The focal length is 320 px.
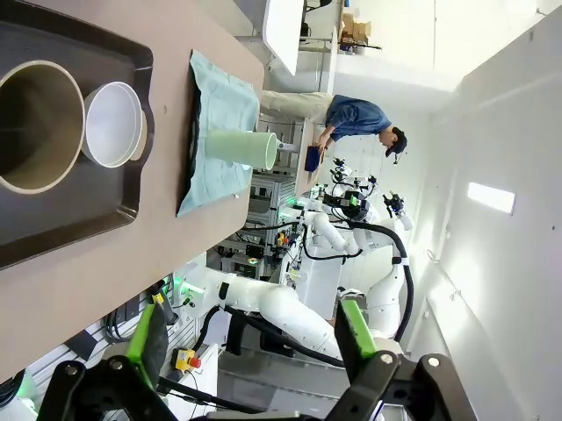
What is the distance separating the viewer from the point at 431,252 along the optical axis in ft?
14.27

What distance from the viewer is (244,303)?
3.302 feet

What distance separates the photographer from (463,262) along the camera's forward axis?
329.5 centimetres

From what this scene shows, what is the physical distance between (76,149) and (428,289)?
4751mm

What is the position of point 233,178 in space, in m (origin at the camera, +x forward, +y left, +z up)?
(0.940, 0.123, 0.116)

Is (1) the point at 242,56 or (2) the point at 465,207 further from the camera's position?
(2) the point at 465,207

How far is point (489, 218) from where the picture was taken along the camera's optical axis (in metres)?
2.89

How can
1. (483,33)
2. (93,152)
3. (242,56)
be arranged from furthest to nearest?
(483,33), (242,56), (93,152)

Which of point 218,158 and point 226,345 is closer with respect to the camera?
point 218,158

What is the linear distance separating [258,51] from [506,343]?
4006 millimetres

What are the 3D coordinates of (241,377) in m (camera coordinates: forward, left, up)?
(3.844, 0.442, -2.123)

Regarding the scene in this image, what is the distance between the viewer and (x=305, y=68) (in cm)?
386.5

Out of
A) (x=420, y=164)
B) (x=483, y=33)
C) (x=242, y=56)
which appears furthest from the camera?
(x=420, y=164)

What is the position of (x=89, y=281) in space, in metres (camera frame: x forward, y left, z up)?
(0.440, 0.293, -0.103)

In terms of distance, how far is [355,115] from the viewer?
232.2 centimetres

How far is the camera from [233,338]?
2.52m

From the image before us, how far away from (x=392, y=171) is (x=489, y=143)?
1946mm

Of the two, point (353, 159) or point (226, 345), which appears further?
point (353, 159)

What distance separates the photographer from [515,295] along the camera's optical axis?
218.2 centimetres

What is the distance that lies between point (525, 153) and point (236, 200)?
9.403 ft

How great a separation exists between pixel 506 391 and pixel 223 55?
3.01 metres

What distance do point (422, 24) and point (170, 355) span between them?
15.436 ft

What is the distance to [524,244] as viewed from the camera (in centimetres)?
218.6
